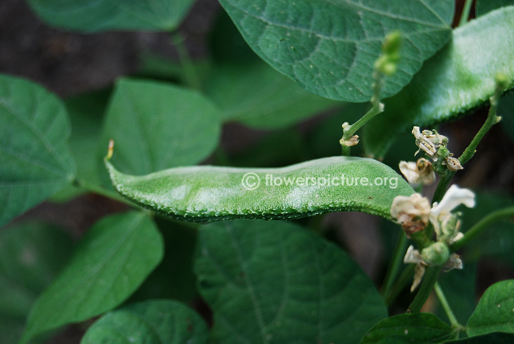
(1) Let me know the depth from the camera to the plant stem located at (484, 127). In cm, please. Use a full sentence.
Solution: In this image, the depth of the plant stem located at (484, 127) is roughly 17 cm.
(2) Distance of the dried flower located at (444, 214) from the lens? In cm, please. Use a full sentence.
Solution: Relative to the camera, the dried flower located at (444, 214) sits at a depth of 17 cm.
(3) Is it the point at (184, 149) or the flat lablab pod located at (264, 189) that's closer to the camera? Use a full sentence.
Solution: Between the point at (184, 149) and the flat lablab pod located at (264, 189), the one that comes first in depth is the flat lablab pod located at (264, 189).
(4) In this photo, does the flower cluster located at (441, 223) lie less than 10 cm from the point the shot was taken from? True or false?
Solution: false
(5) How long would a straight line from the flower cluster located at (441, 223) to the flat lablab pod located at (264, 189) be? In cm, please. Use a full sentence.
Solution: The Euclidean distance from the flower cluster located at (441, 223) to the flat lablab pod located at (264, 189) measures 5 cm.
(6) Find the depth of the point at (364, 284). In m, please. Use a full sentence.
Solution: The distance between the lens and the point at (364, 284) is 0.24 m.
